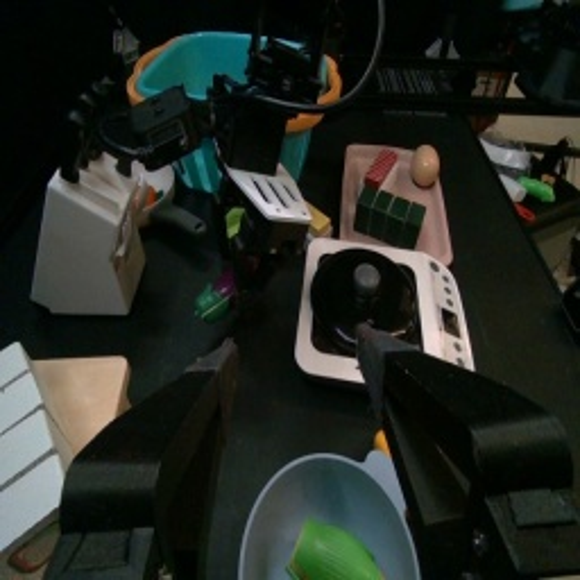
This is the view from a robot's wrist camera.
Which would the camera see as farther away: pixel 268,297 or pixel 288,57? Pixel 268,297.
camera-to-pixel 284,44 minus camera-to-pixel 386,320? Approx. -9.0 centimeters.
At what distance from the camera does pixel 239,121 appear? Approx. 27.9 centimeters.
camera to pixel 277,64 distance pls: Approx. 27.3 centimeters.
